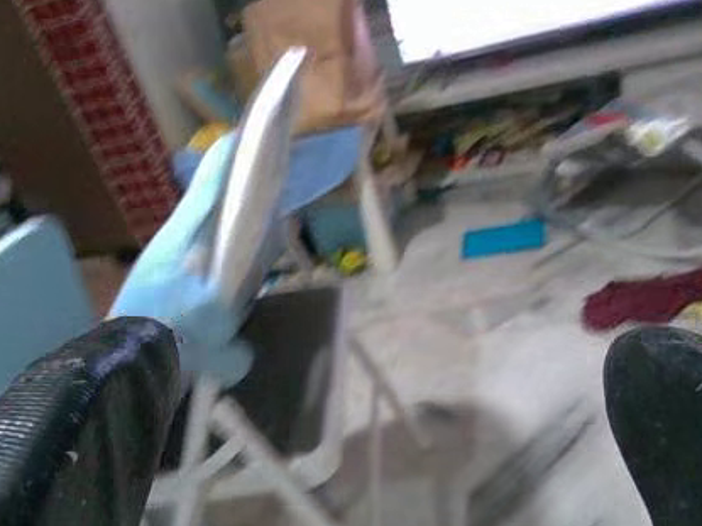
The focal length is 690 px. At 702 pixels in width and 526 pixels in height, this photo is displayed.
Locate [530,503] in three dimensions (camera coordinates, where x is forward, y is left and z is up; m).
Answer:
(1.023, -0.271, -0.363)

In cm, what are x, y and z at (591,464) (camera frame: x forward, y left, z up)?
(105.3, -37.2, -31.2)

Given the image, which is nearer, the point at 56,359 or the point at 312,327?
the point at 56,359

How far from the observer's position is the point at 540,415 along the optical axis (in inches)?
46.35

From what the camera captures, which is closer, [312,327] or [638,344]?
[638,344]

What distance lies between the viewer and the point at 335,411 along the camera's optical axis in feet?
2.517

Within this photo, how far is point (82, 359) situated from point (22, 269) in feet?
2.846

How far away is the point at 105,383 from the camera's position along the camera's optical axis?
74 mm

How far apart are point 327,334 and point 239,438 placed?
0.835ft

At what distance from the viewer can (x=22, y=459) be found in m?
0.061

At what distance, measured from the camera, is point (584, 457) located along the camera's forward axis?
3.511 feet

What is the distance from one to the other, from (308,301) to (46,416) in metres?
0.897

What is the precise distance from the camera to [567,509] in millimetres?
993

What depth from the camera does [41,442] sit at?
0.207 ft

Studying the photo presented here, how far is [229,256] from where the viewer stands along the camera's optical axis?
1.950 ft

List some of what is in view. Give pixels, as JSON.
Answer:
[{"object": "folding chair", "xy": [261, 249]}]

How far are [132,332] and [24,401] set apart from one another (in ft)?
0.072
